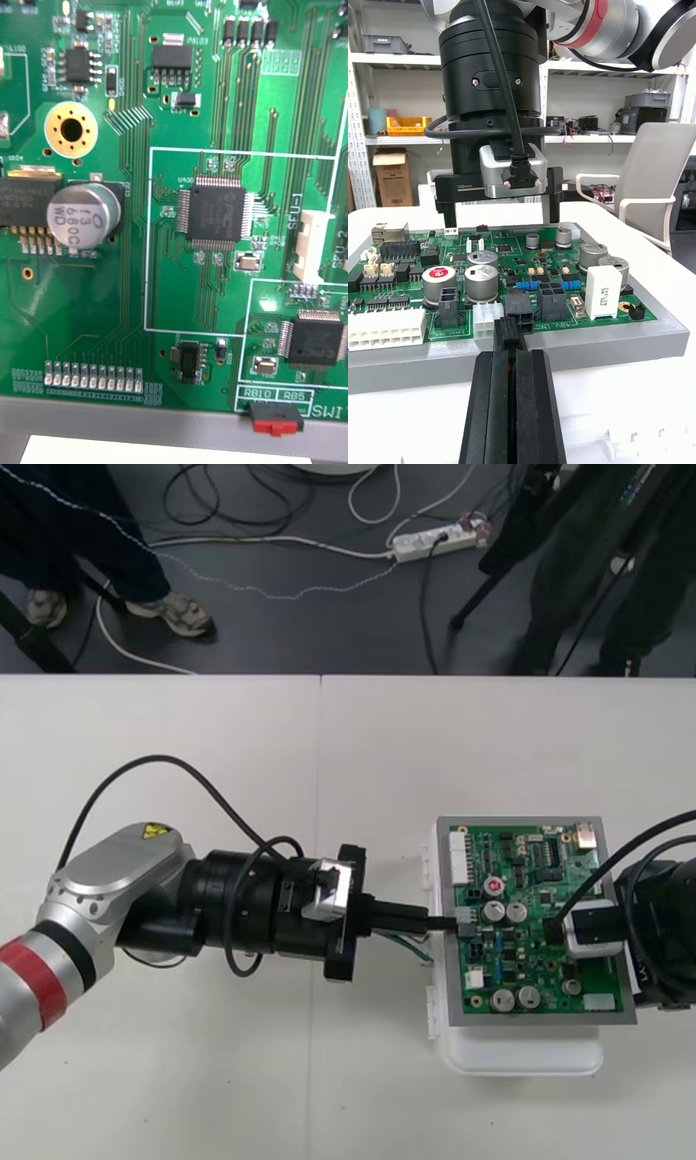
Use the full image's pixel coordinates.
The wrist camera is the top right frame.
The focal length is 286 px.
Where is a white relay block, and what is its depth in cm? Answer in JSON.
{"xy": [602, 290], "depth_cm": 14.9}
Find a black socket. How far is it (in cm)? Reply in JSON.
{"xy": [519, 301], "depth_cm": 14.7}
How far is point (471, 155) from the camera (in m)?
0.259
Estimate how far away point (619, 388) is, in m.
0.155
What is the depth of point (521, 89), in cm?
25.3
